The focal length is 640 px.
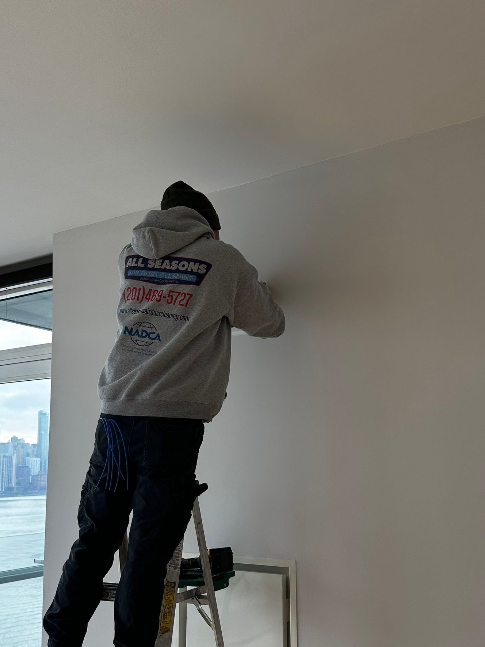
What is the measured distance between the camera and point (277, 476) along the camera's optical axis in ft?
7.56

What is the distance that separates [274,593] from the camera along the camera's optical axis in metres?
2.21

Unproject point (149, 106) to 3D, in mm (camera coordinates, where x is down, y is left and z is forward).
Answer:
(-682, 294, 2106)

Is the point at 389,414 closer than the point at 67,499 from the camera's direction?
Yes

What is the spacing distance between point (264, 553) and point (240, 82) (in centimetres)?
158

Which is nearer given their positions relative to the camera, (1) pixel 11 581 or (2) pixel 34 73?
(2) pixel 34 73

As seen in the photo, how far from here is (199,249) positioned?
187 cm

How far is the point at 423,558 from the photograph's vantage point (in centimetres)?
197

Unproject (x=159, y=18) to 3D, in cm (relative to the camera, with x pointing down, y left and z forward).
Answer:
(-77, 21, 172)

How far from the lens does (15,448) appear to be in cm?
339

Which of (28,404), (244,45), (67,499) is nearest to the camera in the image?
(244,45)

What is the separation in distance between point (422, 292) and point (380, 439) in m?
0.51

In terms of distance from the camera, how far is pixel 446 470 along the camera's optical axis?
6.53 feet

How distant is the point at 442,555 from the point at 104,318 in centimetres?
173

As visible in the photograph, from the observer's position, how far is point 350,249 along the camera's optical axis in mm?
2328

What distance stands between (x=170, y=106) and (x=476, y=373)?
1.28m

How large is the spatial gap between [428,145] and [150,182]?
108 cm

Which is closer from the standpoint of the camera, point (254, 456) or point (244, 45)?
point (244, 45)

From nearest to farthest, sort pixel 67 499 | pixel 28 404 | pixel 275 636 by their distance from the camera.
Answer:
pixel 275 636 → pixel 67 499 → pixel 28 404

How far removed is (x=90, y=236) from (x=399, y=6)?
5.96 ft

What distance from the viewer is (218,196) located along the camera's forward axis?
2713 mm

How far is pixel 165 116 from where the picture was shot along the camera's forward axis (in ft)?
7.09

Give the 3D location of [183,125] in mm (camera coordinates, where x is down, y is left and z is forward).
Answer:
(-657, 197, 2216)
